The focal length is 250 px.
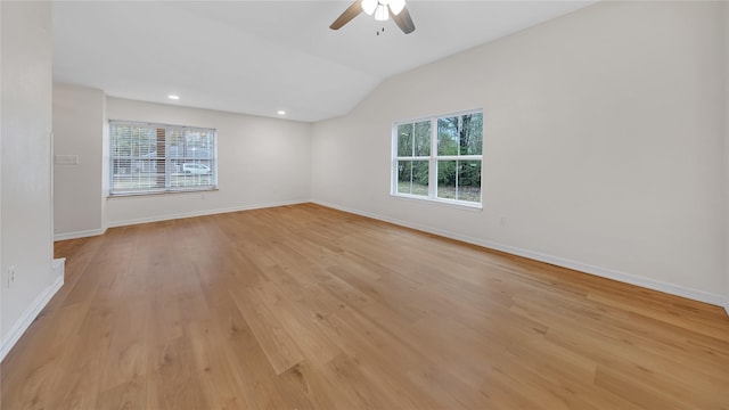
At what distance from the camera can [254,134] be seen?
6.29m

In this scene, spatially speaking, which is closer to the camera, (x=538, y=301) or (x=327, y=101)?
(x=538, y=301)

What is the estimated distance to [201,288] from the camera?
2.33 metres

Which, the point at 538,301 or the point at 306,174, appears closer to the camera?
the point at 538,301

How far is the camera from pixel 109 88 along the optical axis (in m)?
4.05

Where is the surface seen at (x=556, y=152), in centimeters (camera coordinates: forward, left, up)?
(290, -219, 60)

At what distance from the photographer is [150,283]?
2.44 meters

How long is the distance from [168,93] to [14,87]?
3.29 meters

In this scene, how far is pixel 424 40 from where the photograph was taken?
3.39 meters

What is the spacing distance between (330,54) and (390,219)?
3.02m

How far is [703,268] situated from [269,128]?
289 inches

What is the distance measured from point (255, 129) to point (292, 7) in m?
4.04

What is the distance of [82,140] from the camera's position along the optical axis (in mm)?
3928

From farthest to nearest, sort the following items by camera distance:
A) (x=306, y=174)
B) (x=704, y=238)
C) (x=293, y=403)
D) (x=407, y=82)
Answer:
(x=306, y=174) > (x=407, y=82) > (x=704, y=238) > (x=293, y=403)

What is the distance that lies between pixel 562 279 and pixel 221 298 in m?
3.25

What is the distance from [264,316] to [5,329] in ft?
4.67

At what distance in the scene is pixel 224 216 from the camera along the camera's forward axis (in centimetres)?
551

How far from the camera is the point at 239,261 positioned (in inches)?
118

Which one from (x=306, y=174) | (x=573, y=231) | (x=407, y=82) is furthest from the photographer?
(x=306, y=174)

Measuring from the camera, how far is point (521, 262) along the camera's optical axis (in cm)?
303

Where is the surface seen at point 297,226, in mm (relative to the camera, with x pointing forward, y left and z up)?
(4734, 1239, -392)

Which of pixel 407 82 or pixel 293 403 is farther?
pixel 407 82

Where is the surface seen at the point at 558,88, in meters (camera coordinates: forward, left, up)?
(2.84, -2.17, 1.30)
